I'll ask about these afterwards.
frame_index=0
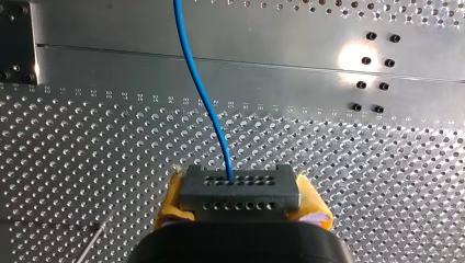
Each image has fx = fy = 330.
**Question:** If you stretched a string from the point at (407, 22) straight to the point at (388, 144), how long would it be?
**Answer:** ~158 millimeters

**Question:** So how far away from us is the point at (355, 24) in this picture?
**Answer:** ~408 millimeters

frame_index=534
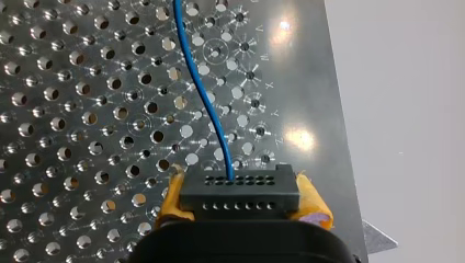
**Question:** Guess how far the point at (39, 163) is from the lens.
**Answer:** ~216 millimeters

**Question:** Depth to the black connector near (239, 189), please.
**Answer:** ~108 millimeters

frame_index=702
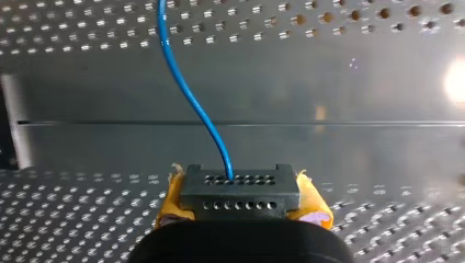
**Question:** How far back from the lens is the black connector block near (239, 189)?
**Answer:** ~114 millimeters

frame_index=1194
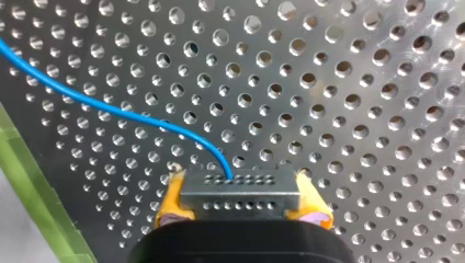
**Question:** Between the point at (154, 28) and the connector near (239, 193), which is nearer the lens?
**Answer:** the connector near (239, 193)

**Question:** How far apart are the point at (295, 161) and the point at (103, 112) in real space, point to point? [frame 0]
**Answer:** ~270 millimeters

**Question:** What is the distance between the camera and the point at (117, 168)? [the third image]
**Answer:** ~322 millimeters

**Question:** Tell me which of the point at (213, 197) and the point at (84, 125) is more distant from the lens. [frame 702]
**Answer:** the point at (84, 125)

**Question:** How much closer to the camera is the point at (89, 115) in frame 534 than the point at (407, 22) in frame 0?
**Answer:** 190 millimeters

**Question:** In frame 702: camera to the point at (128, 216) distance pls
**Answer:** ~331 millimeters

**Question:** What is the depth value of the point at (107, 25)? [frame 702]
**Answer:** ~291 millimeters

